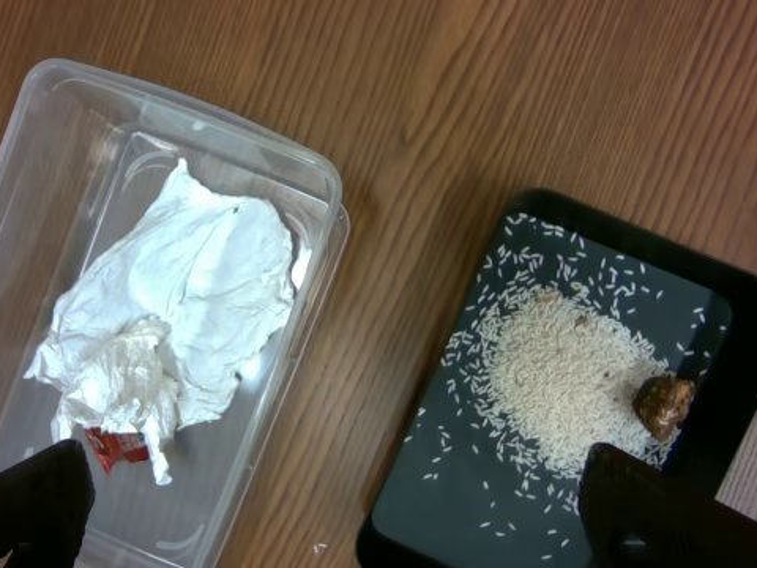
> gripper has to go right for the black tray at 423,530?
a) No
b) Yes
b
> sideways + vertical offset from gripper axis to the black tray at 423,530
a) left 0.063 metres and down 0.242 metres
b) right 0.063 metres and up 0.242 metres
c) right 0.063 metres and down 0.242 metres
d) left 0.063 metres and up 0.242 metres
c
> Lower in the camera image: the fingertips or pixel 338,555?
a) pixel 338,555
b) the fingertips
a
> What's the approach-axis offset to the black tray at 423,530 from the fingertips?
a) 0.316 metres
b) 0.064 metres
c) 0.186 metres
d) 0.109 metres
c
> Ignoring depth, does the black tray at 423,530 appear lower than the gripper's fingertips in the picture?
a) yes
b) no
a
